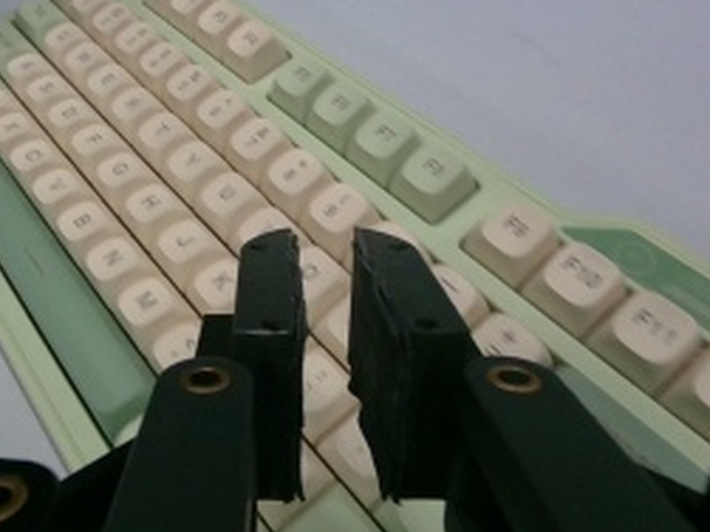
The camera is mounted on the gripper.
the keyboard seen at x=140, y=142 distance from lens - 19 cm.
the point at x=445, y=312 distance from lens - 8 cm.
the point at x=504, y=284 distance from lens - 16 cm.
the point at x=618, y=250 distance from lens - 17 cm.
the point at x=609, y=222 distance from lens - 17 cm.
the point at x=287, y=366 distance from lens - 7 cm.
